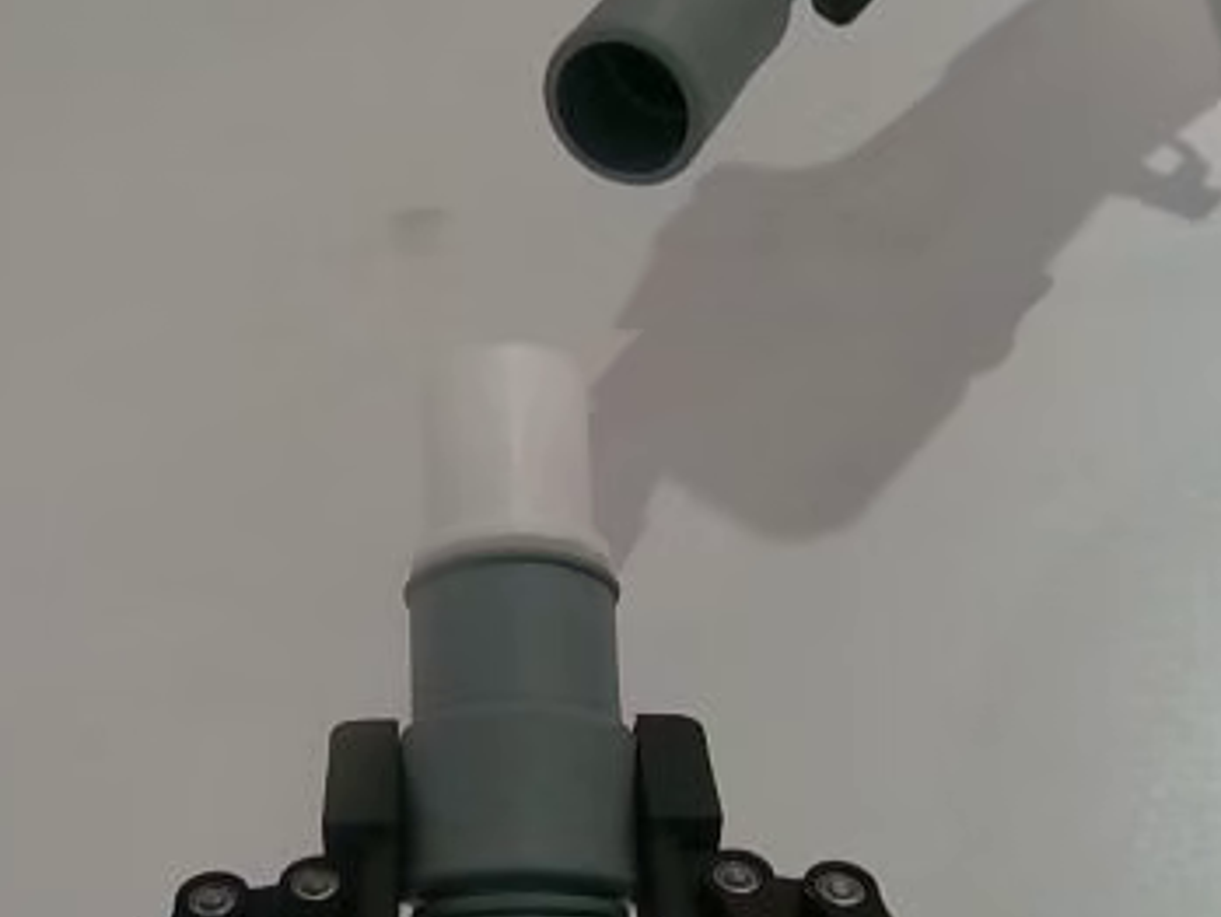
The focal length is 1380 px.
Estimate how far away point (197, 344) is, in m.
0.33
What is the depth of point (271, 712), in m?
0.28
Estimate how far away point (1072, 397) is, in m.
0.26
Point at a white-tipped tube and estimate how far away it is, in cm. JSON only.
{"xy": [505, 432], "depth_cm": 16.1}
